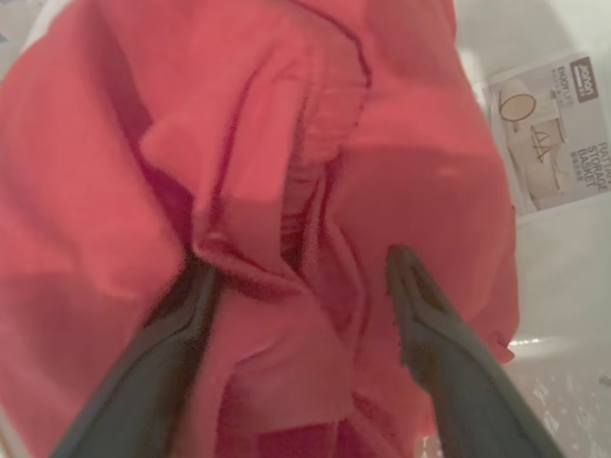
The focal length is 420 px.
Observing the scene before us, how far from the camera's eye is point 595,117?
0.541 feet

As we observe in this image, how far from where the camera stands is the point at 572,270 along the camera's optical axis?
0.183 m

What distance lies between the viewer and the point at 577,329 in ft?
0.622

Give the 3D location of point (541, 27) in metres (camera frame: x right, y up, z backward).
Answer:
(0.096, 0.082, -0.161)

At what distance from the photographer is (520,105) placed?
0.171 m

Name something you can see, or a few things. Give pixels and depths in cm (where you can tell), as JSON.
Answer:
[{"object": "label sticker", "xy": [555, 136], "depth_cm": 17.1}, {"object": "clothes", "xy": [252, 170]}]

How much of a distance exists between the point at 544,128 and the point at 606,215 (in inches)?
1.80

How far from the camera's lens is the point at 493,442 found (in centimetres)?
6.2

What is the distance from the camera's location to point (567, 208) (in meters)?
0.177

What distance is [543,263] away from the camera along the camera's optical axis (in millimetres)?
186

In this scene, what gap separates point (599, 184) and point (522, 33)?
7.1 cm

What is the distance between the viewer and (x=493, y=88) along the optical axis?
0.565 feet

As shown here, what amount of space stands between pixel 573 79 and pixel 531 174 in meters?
0.041

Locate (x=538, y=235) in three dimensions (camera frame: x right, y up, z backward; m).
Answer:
(0.103, -0.003, -0.183)

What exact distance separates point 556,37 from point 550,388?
6.15 inches
